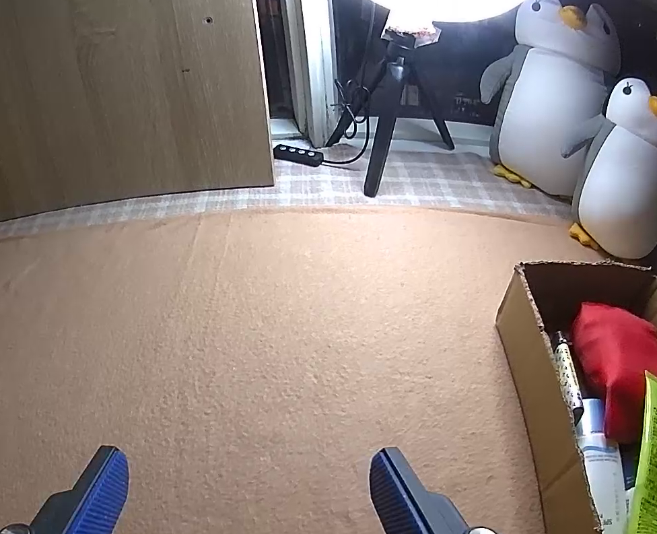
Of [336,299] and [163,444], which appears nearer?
[163,444]

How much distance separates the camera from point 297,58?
0.50m

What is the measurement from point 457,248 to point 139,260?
32.6 centimetres

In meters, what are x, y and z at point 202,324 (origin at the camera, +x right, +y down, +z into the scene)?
(-0.106, 0.047, 0.338)

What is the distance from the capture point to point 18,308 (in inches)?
13.92

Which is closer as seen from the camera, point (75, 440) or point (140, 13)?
point (75, 440)

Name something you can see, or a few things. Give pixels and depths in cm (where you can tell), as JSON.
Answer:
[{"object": "box", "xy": [524, 342], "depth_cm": 28.1}, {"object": "red pouch", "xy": [615, 362]}]

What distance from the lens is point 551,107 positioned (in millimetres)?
433

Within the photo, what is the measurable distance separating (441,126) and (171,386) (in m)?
0.48

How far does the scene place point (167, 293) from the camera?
1.194ft

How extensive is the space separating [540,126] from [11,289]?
664 mm

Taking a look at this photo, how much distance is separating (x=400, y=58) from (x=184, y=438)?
1.478 feet

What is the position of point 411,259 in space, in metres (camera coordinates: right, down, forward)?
(0.081, -0.009, 0.398)

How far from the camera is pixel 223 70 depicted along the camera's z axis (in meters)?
0.42

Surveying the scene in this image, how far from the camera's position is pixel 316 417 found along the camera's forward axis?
0.904 ft

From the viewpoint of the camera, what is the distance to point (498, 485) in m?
0.24

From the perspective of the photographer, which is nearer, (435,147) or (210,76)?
(210,76)

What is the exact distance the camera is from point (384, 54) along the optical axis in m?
0.46
